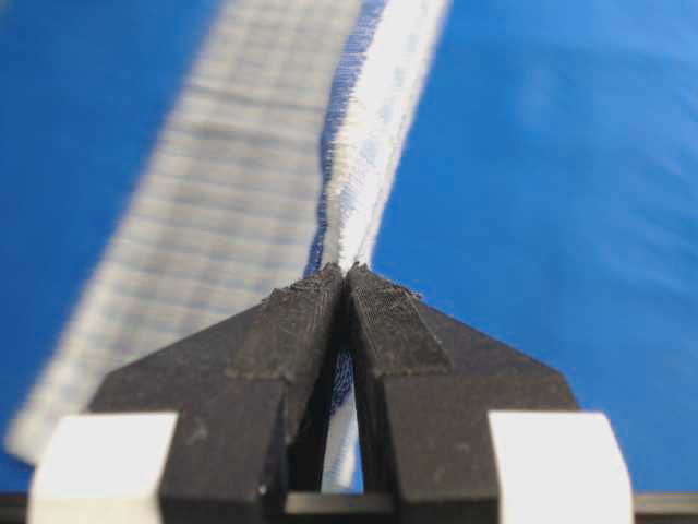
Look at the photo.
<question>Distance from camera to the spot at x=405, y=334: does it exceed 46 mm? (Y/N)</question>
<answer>Y</answer>
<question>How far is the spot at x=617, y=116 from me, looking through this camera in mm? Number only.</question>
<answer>347</answer>
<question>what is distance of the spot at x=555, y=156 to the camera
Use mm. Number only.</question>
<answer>339</answer>
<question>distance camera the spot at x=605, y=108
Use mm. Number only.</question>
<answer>350</answer>
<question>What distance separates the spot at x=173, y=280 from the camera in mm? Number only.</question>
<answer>332</answer>
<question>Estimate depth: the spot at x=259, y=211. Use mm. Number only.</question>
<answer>345</answer>
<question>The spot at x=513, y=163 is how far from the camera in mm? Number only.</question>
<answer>340</answer>
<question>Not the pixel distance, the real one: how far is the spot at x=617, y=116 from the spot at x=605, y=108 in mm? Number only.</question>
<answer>7</answer>
